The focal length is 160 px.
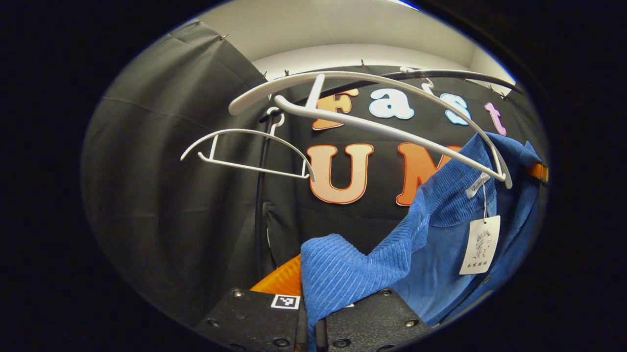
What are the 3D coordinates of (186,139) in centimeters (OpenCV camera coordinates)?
(-45.5, -15.4, 41.2)

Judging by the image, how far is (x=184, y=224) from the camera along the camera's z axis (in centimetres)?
39.3

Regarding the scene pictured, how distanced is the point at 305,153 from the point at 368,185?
0.352m

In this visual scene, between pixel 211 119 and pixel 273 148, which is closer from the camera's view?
pixel 211 119

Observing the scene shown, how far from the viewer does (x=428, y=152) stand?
539mm

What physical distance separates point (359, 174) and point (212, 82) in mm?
835

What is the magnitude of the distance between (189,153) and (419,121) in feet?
3.208

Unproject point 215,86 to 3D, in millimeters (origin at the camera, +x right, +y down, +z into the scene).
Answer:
(-438, -468, 489)

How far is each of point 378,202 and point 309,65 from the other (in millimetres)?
1202

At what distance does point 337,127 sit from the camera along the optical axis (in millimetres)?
722

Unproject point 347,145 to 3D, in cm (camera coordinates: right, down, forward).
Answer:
(16.1, -16.6, 69.7)

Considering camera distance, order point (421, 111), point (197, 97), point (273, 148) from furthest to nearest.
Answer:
point (273, 148)
point (421, 111)
point (197, 97)

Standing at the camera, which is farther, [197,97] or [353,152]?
[353,152]

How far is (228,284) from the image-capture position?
505mm

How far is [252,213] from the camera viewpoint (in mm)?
757

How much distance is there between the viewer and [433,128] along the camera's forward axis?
1.750 feet

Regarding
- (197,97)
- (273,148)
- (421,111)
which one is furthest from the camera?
(273,148)

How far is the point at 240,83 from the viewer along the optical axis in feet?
2.057

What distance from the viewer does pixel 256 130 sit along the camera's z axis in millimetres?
804

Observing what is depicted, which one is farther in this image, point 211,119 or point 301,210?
point 301,210

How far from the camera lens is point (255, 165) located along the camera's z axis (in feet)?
2.645

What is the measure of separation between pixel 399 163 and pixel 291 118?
63.4cm

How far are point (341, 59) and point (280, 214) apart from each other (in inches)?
51.79
